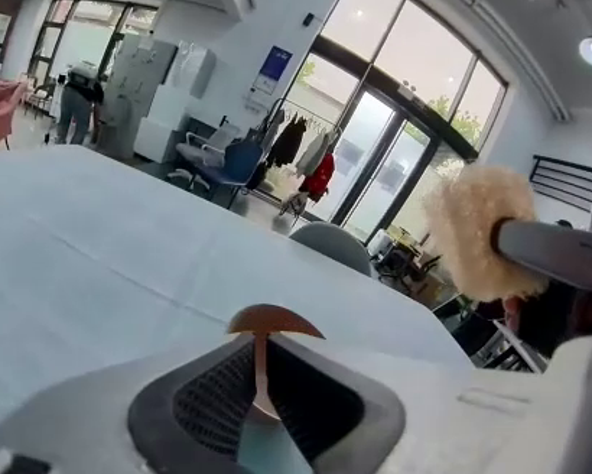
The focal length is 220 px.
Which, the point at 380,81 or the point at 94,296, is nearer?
the point at 94,296

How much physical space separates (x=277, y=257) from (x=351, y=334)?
0.638 feet

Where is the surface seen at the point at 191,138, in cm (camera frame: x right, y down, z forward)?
(-130.1, -125.9, 238.2)

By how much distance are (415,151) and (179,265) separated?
14.007ft

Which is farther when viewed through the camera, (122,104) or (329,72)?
(329,72)

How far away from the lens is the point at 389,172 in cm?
362.4

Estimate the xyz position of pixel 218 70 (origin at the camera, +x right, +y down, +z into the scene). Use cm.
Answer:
(-104.7, -241.7, 250.2)

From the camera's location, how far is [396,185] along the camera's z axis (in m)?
3.715

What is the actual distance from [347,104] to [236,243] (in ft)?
11.760

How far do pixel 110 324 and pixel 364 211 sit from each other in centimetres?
398.1

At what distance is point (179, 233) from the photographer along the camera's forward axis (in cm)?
31.9

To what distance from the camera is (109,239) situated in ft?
0.719

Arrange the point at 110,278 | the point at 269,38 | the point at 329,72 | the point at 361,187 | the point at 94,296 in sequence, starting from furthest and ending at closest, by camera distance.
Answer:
the point at 361,187
the point at 329,72
the point at 269,38
the point at 110,278
the point at 94,296

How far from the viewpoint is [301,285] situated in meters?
0.390

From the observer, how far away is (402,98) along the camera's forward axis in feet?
10.279

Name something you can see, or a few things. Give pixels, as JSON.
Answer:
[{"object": "bowl", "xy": [270, 322]}]

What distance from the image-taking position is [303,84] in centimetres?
293.6

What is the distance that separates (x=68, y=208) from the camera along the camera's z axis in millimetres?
206
